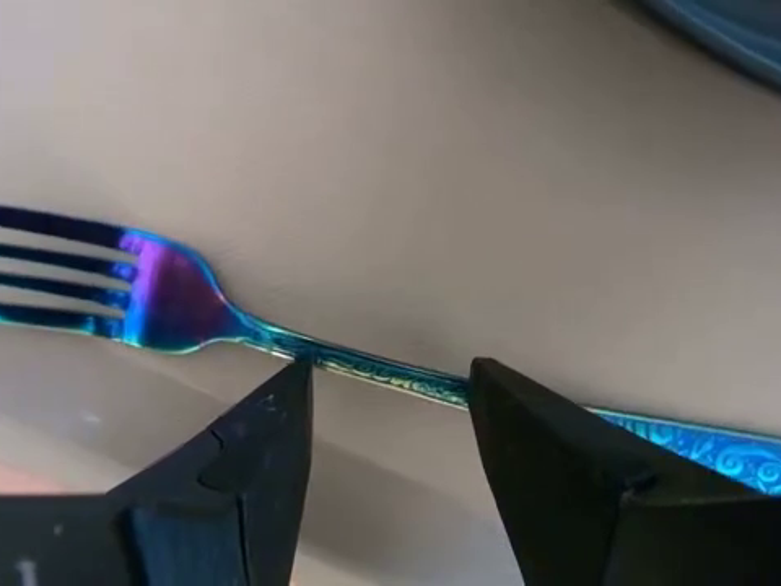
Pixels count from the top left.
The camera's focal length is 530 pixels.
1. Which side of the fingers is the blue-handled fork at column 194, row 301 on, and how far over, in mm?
Left by 43 millimetres.
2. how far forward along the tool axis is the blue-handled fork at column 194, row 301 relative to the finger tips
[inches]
Approx. 0.5 inches.
